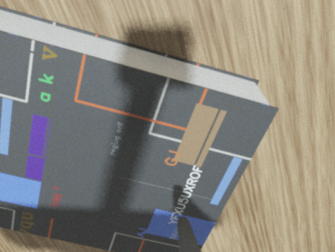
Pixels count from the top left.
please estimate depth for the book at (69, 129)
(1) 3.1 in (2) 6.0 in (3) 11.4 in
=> 2
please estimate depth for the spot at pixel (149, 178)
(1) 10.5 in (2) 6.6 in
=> 2
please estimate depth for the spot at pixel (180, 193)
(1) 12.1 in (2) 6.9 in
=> 2
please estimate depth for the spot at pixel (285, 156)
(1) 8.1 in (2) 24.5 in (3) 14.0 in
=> 1
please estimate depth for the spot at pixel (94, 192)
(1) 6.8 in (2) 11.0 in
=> 1
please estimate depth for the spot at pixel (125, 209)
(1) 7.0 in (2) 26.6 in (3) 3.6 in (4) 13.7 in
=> 1
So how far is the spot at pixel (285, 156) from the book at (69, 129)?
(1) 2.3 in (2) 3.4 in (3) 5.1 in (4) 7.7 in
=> 3
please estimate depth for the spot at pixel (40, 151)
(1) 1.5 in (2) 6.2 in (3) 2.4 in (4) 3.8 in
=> 2
